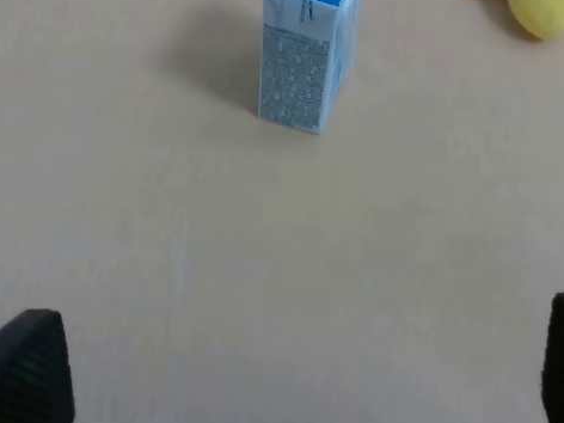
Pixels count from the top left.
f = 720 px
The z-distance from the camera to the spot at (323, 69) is 11.5 inches.
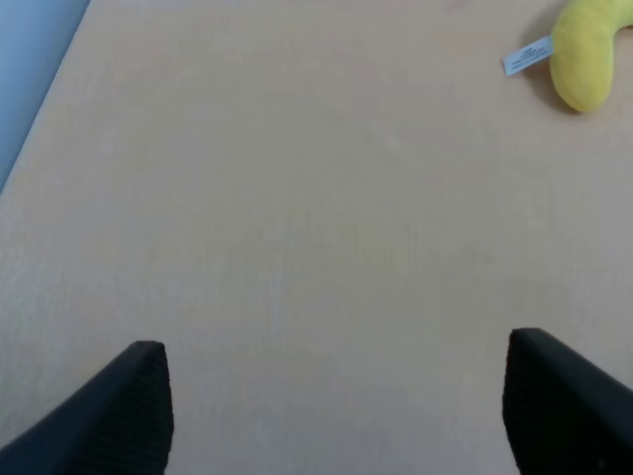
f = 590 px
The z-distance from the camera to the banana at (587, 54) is 12.0 inches.
